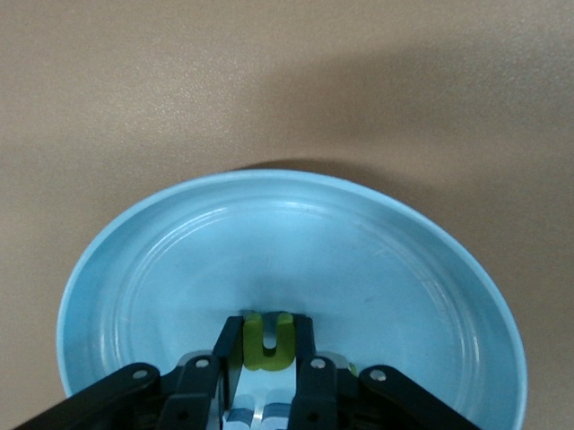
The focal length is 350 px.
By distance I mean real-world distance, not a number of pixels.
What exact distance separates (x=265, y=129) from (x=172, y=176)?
46 mm

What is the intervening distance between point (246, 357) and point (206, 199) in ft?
0.22

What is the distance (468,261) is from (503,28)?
0.275ft

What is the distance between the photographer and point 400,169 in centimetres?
14.1

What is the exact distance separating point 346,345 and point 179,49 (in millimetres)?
147

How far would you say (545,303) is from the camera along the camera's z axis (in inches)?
5.98

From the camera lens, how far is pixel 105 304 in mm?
160

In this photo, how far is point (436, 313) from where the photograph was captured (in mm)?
149

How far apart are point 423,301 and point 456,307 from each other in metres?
0.01

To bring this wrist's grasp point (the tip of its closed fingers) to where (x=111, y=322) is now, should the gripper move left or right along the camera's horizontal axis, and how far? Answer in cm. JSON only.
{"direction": "left", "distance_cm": 7.5}

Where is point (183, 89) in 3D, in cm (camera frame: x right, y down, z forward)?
(-4.3, -5.3, 14.0)

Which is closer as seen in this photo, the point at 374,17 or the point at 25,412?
the point at 374,17

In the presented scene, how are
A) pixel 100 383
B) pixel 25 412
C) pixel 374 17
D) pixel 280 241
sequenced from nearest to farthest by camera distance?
pixel 100 383 → pixel 374 17 → pixel 280 241 → pixel 25 412

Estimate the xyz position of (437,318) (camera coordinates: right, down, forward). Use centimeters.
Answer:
(6.4, 4.3, 15.0)

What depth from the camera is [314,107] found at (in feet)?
0.45

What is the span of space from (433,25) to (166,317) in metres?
0.17

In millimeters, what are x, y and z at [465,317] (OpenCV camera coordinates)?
(72, 40, 140)

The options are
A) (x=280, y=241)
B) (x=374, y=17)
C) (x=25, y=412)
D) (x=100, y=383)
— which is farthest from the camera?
(x=25, y=412)

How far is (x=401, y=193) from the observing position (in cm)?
14.4

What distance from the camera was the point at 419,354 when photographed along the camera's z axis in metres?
0.16

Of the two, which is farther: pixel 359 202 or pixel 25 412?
pixel 25 412

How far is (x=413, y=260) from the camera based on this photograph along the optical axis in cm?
14.1

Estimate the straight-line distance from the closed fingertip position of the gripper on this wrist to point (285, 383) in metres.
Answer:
0.03

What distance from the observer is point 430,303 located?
0.487 ft

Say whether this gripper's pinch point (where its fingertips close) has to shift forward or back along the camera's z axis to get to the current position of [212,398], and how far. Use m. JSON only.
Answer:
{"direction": "back", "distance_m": 0.071}

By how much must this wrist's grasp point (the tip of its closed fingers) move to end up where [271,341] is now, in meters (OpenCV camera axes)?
(0.002, -0.004, 0.000)

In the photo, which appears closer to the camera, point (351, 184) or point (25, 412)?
point (351, 184)
